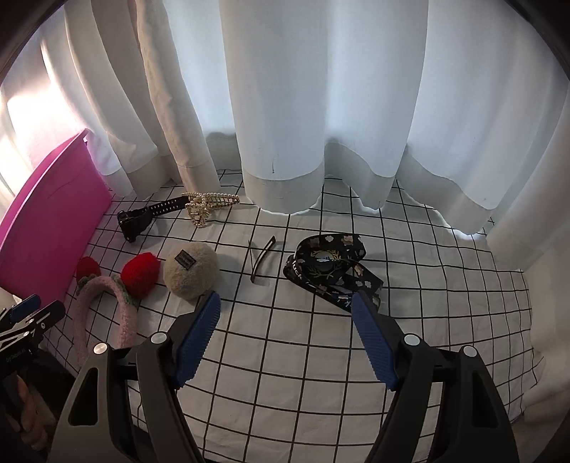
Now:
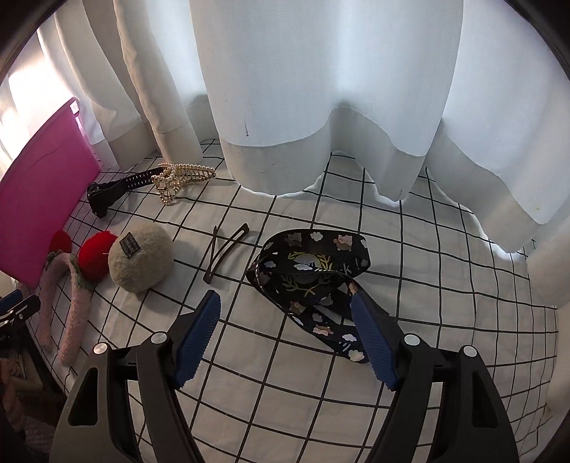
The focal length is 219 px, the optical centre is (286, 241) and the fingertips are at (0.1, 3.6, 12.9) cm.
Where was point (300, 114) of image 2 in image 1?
[310, 156]
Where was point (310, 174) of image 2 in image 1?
[314, 196]
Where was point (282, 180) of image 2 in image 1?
[295, 202]
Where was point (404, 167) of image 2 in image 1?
[381, 185]
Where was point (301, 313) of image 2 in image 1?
[326, 291]
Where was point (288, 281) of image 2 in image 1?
[313, 271]
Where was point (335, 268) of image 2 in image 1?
[343, 258]
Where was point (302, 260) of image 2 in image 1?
[321, 256]
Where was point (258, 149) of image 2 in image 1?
[280, 182]
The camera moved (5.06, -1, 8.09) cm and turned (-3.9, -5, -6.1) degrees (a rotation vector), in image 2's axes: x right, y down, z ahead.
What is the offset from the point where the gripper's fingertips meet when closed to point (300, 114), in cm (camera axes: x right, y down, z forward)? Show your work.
Match in image 1: (310, 156)
Lens distortion: large, but it has little effect on this depth
With the camera's turn undone = (310, 156) rotated by (3.9, 5, 6.1) degrees = (341, 141)
Disparity in x = 341 − 300 = 41 px
Pixels from centre = 341 − 286 = 55 px
Depth = (focal length × move right − pixels from centre × move ahead) / disparity = (219 × 5.06 − 55 × 8.09) / 41 = (1108.14 − 444.95) / 41 = 663.19 / 41 = 16.2 cm
Right of the camera ≈ 1.2 cm
Down from the camera ≈ -10.7 cm
From the fingertips = (right, down, depth) − fingertips = (1.2, -10.7, 16.2) − (0.1, 3.6, 12.9) = (1.1, -14.3, 3.3) cm
Between the fingers? no
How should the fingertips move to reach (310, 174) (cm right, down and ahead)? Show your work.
Match in image 1: (314, 196)
Lens distortion: small
With the camera's turn undone = (314, 196) rotated by (3.9, 5, 6.1) degrees = (340, 184)
Disparity in x = 340 − 310 = 30 px
Pixels from centre = 340 − 286 = 54 px
Depth = (focal length × move right − pixels from centre × move ahead) / disparity = (219 × 5.06 − 54 × 8.09) / 30 = (1108.14 − 436.86) / 30 = 671.28 / 30 = 22.4 cm
Right of the camera ≈ 2.5 cm
Down from the camera ≈ -7.1 cm
From the fingertips = (right, down, depth) − fingertips = (2.5, -7.1, 22.4) − (0.1, 3.6, 12.9) = (2.4, -10.7, 9.5) cm
Between the fingers? no
